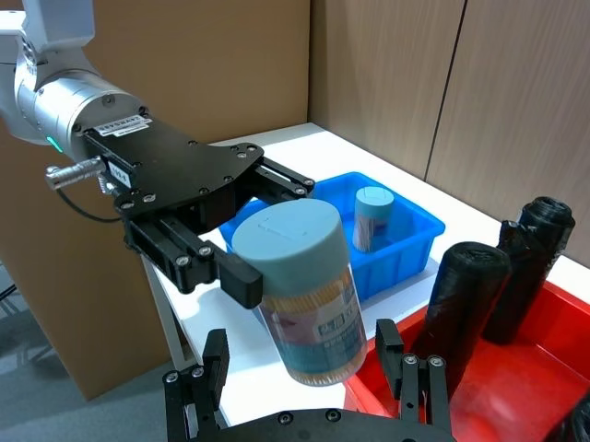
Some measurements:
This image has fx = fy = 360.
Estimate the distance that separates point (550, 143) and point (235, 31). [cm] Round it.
Roughly 60 cm
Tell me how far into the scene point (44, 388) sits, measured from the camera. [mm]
Roughly 1054 mm
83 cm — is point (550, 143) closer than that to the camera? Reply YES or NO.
YES
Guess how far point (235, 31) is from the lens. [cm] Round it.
Roughly 74 cm
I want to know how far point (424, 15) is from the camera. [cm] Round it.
Roughly 59 cm
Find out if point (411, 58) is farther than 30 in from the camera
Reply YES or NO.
NO
